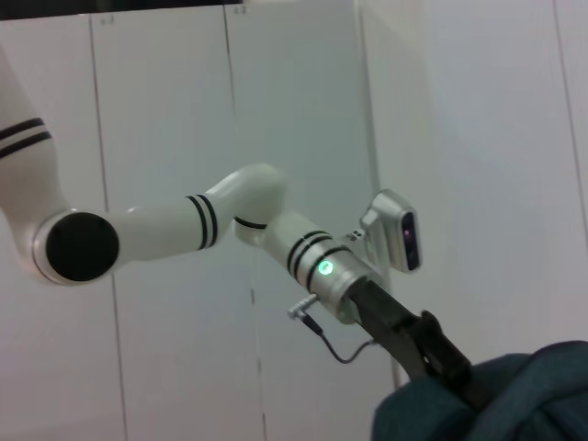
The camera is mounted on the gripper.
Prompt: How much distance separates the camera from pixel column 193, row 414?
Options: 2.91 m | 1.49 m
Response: 1.49 m

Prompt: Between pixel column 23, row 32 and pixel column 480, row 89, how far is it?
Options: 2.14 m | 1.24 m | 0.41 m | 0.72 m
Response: 1.24 m

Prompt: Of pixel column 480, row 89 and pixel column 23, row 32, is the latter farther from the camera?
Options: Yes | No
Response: Yes

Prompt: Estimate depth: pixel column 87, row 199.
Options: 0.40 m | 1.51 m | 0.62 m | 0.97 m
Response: 1.51 m

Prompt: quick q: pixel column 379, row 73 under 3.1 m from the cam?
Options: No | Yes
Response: Yes

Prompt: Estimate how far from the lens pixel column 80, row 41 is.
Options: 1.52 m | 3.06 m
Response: 1.52 m

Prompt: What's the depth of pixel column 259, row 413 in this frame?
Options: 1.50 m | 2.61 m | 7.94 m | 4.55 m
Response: 1.50 m

